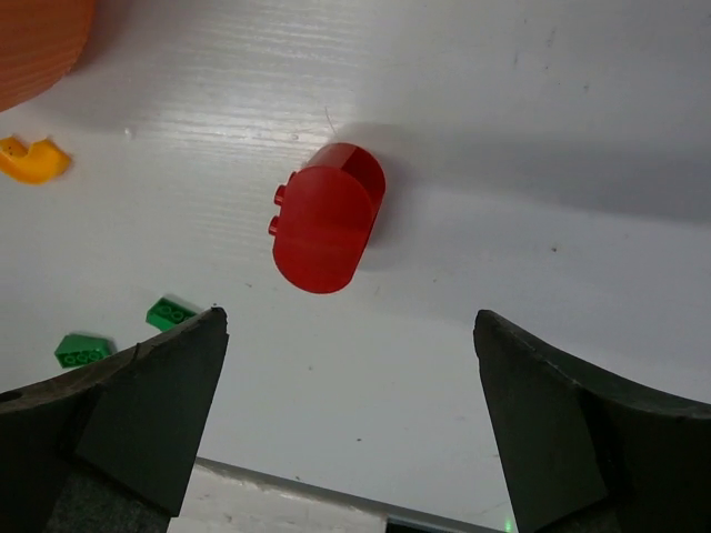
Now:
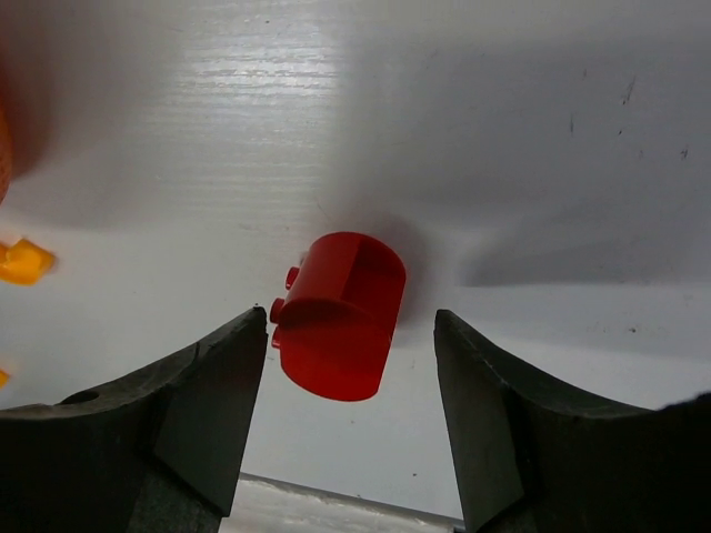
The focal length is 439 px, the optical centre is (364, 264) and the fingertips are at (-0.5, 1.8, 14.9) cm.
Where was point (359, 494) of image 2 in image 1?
[298, 476]
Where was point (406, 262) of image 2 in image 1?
[387, 176]
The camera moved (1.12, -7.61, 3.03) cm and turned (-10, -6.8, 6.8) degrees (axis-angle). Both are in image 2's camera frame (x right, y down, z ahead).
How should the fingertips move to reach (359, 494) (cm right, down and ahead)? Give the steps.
Match in image 1: (298, 476)
Lens distortion: small
Corrected for the turn = (298, 476) rotated by (10, 6.8, -6.8) degrees = (372, 390)
Disparity in y = 390 − 494 = -104 px
Pixels from centre = 390 − 264 = 126 px
Depth = (focal length × move down − pixels from centre × move ahead) ÷ disparity = (439 × (-7.61) − 126 × 3.03) ÷ (-104) = (-3340.79 − 381.78) ÷ (-104) = -3722.57 ÷ (-104) = 35.8 cm
Right of the camera ≈ -0.4 cm
Down from the camera ≈ 19.0 cm
From the fingertips = (right, down, depth) − fingertips = (-0.4, 19.0, 35.8) − (-0.5, 1.8, 14.9) = (0.1, 17.2, 20.9) cm
Between the fingers? no
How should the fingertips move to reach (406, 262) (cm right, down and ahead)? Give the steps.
Match in image 1: (387, 176)
Lens distortion: small
Corrected for the turn = (387, 176) rotated by (10, 6.8, -6.8) degrees = (426, 85)
Disparity in y = 85 − 262 = -177 px
Pixels from centre = 85 − 264 = -179 px
Depth = (focal length × move down − pixels from centre × move ahead) ÷ disparity = (439 × (-7.61) − (-179) × 3.03) ÷ (-177) = (-3340.79 − (-542.37)) ÷ (-177) = -2798.42 ÷ (-177) = 15.8 cm
Right of the camera = (x − centre x) × depth ÷ focal length = (406 − 364) × 15.8 ÷ 439 = 1.5 cm
Down from the camera = (y − centre y) × depth ÷ focal length = (262 − 264) × 15.8 ÷ 439 = -0.1 cm
From the fingertips = (right, down, depth) − fingertips = (1.5, -0.1, 15.8) − (-0.5, 1.8, 14.9) = (2.0, -1.9, 0.9) cm
Between the fingers? no
